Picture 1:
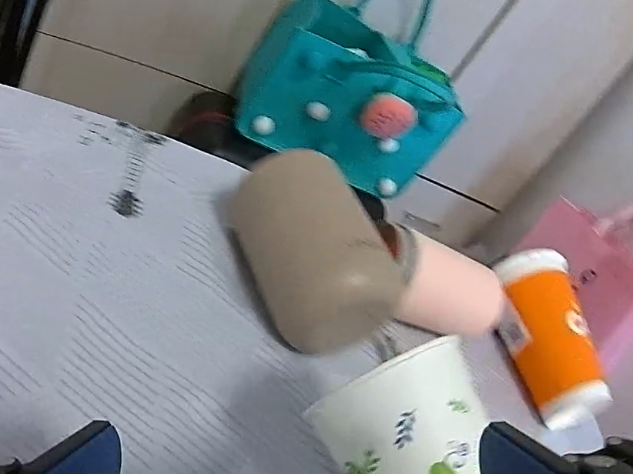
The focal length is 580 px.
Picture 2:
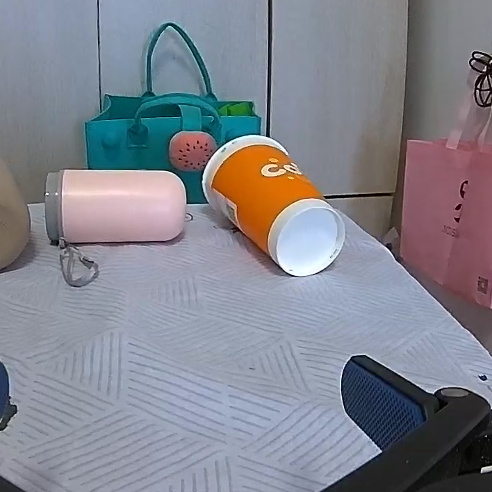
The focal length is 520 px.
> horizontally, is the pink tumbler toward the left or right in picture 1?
right
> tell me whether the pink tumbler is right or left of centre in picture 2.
left
